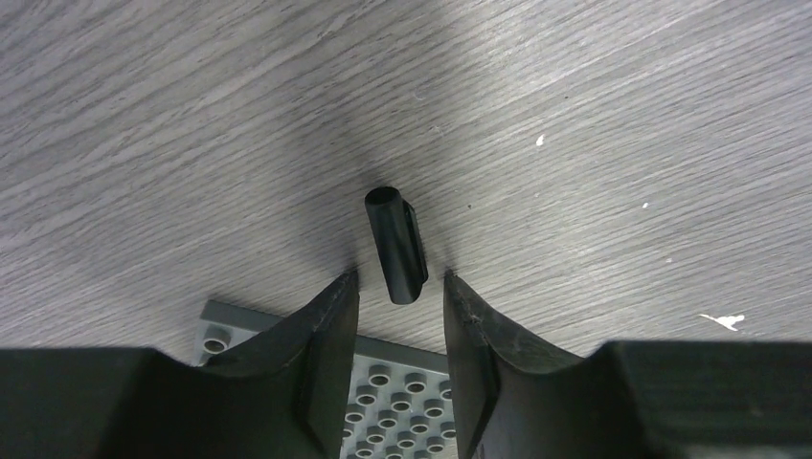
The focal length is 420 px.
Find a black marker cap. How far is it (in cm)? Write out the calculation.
Pixel: (395, 244)
Opposite edges: (377, 250), (421, 238)
Size in pixels = sqrt((421 - 377)**2 + (250 - 238)**2) = 46 px
True size ~ 1.4 cm
Distance from the camera = focal length * true size / size in pixels = 420 * 1.4 / 46 = 12.8 cm
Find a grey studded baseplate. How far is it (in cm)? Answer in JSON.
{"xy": [401, 392], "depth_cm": 18.0}
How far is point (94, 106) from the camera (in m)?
0.106
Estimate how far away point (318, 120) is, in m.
0.111
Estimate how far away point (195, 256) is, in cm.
13.9
